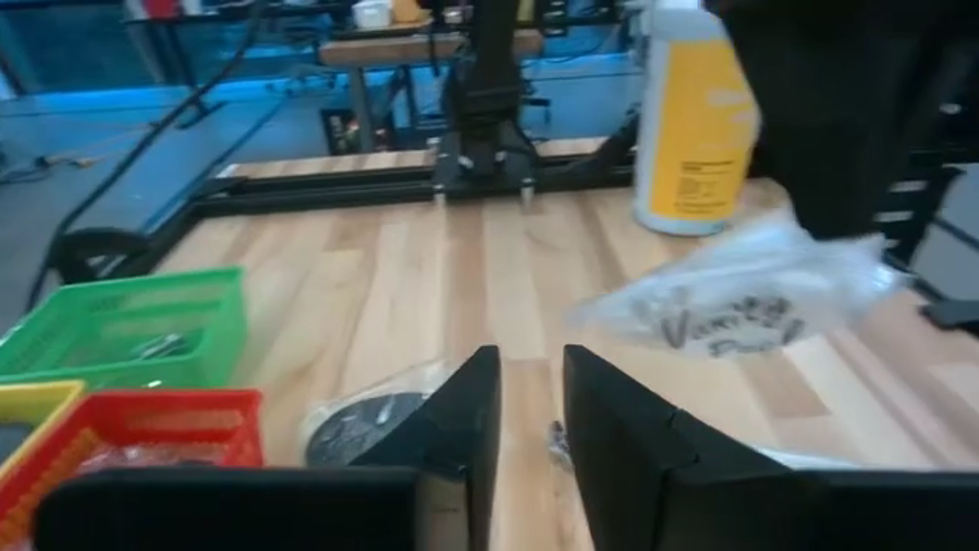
### What's the along-axis gap between the gripper tips and the held packet seen at [735, 306]?
About 4.8 cm, forward only.

### If I wanted my jaws lined up with the held packet seen at [735, 306], how far would I slide sideways?
Looks like 6.7 cm right.

